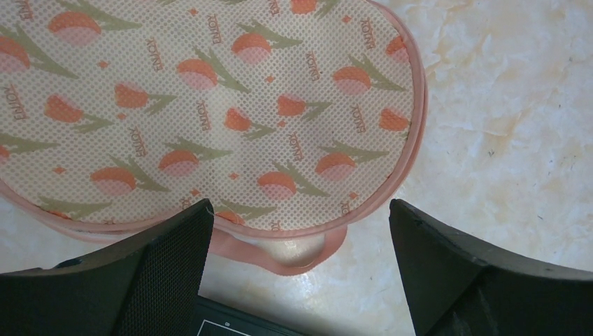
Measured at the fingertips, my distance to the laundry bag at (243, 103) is 11.9cm.
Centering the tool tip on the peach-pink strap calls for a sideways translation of 5.8cm to the left.
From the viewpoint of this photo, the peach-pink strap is 24.2cm away.
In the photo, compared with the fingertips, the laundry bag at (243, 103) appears higher.
